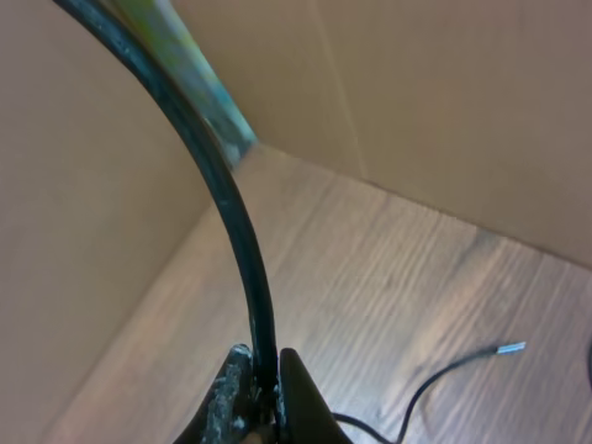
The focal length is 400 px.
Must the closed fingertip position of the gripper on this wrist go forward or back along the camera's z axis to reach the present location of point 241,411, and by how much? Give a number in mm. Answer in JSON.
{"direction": "back", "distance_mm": 31}

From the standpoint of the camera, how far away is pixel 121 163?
0.49 meters

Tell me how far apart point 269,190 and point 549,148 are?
15.28 inches

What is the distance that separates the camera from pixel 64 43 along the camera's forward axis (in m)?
0.39

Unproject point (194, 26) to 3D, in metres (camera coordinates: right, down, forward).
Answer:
(-0.125, -0.240, 0.481)

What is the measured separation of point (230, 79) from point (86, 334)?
1.347ft

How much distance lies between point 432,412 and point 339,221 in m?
0.26

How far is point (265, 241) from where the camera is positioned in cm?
59.5

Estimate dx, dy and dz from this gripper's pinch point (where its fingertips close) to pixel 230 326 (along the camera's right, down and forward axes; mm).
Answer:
(-87, 110, 458)

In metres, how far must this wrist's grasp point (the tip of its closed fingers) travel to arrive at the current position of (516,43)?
0.28

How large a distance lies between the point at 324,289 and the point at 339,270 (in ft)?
0.10

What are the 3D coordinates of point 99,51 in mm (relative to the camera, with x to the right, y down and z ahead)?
(-213, -185, 419)

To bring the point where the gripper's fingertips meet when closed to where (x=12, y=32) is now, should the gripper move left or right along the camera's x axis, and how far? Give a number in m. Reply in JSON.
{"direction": "left", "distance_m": 0.253}

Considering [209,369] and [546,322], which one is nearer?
[546,322]

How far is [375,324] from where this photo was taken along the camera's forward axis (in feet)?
1.63

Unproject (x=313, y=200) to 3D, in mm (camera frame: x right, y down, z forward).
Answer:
(26, -32, 599)

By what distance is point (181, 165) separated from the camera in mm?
577

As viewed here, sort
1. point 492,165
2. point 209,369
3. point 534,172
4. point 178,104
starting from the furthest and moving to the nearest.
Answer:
point 209,369, point 492,165, point 534,172, point 178,104

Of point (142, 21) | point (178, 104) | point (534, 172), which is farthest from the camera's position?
point (142, 21)

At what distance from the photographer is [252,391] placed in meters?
0.07

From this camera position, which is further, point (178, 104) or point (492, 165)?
point (492, 165)

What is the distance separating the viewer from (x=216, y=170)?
0.265 feet

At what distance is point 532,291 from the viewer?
46.1cm

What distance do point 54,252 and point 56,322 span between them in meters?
0.10

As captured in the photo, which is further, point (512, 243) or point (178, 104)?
point (512, 243)

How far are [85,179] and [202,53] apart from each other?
22.4 centimetres

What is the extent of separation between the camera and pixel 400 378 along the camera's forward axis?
463 mm
